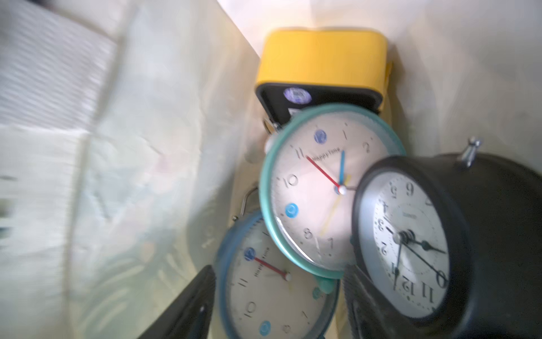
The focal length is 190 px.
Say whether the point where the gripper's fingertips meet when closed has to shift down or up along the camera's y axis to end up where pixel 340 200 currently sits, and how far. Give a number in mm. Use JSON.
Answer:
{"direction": "up", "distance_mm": 28}

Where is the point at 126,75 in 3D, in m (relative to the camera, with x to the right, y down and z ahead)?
(-0.075, -0.043, 0.095)

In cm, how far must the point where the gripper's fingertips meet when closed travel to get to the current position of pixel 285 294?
9.1

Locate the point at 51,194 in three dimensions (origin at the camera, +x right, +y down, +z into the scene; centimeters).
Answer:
(-9.9, 1.1, 8.4)

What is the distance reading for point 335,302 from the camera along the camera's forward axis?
18.7cm

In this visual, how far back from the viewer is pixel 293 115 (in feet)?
0.58

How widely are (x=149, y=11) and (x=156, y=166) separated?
80 millimetres

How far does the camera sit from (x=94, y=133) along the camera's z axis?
0.09 metres

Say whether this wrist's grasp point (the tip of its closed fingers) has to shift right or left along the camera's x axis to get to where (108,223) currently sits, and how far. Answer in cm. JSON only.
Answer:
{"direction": "left", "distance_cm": 9.6}

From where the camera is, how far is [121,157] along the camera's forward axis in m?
0.10

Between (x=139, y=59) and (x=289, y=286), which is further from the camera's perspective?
(x=289, y=286)

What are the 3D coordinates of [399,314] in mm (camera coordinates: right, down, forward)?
(42, 47, 65)

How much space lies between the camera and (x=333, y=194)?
0.14 metres

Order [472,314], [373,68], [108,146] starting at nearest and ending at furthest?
1. [472,314]
2. [108,146]
3. [373,68]

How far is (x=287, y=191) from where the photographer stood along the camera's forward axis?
0.13 m

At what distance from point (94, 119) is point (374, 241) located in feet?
0.52

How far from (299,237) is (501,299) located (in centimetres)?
9.0

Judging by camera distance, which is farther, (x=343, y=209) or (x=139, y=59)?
(x=343, y=209)

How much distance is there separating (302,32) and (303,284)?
0.20 metres

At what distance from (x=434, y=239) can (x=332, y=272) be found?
0.234 feet

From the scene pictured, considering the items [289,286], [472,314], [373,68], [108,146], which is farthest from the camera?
[289,286]

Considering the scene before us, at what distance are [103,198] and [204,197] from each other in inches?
3.12

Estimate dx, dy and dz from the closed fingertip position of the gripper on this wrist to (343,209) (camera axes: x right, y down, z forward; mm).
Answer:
(48, -22, 44)

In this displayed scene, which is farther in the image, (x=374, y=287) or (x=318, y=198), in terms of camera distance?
(x=318, y=198)

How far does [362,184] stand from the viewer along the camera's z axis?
12.3 cm

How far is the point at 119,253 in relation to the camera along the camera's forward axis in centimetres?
11.7

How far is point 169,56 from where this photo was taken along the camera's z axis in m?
0.11
